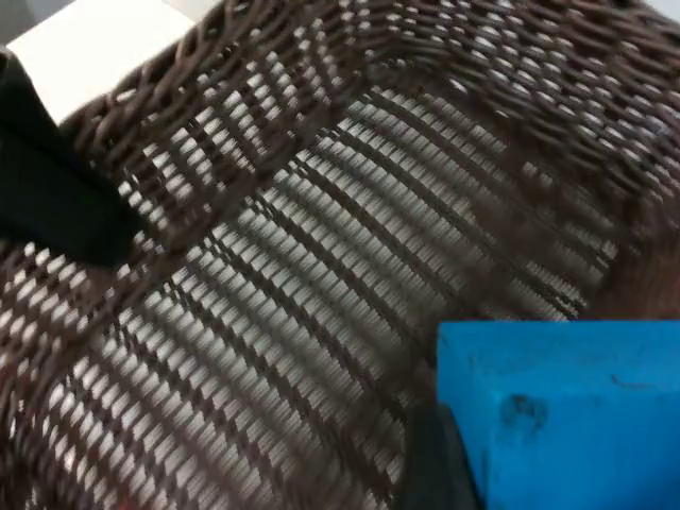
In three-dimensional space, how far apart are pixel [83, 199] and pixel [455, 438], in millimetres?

Approximately 149 mm.

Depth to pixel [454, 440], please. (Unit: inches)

Depth: 3.9 in.

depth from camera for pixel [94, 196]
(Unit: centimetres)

Estimated at 20.4 cm.

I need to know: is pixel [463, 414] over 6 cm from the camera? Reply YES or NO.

YES.

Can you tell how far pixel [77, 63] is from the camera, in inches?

It's 27.1 in away.

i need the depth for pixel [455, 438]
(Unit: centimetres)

Close to 10.0 cm.

